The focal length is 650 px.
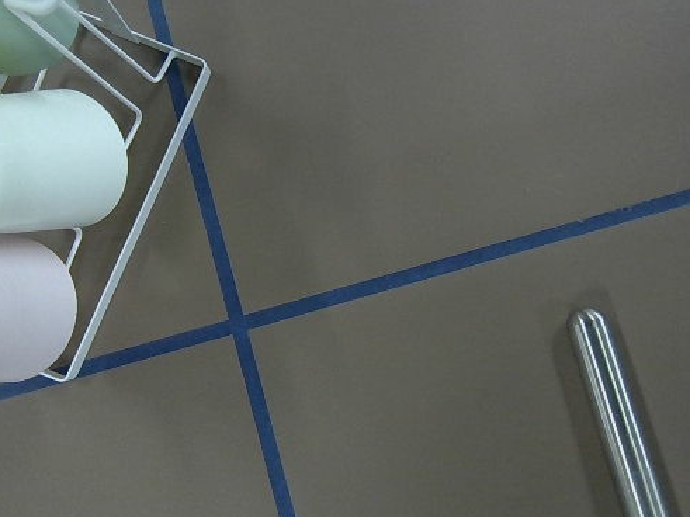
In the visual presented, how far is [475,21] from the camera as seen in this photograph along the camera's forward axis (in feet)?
1.457

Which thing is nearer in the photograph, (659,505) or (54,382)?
(659,505)

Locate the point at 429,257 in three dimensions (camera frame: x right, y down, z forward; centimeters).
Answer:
(5.5, -0.1, 42.9)

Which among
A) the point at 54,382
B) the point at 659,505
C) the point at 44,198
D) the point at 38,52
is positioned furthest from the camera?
the point at 54,382

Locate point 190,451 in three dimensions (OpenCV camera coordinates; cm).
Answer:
(-9.8, 12.3, 41.9)

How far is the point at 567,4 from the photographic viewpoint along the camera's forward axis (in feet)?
1.459

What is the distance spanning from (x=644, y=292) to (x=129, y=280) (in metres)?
0.335

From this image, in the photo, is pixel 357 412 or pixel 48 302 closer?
pixel 48 302

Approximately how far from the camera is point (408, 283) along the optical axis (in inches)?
16.85

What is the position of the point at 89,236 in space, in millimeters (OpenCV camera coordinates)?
(-169, -14, 432)

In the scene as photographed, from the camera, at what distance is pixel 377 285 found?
1.404 ft

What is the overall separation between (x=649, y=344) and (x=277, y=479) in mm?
253

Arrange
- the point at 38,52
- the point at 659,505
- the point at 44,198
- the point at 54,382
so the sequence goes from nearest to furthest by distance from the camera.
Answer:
the point at 44,198, the point at 38,52, the point at 659,505, the point at 54,382

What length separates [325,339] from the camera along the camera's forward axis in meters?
0.425

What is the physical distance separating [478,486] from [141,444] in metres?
0.215

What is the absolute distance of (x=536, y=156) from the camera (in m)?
0.435

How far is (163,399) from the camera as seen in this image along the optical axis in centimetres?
42.3

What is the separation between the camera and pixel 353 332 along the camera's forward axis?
1.395 feet

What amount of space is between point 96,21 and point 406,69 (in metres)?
0.215

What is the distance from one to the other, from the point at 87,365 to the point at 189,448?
0.085 m

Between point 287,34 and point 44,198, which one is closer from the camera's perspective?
point 44,198

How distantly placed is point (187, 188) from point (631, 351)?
1.011 feet

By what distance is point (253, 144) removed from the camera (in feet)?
1.437
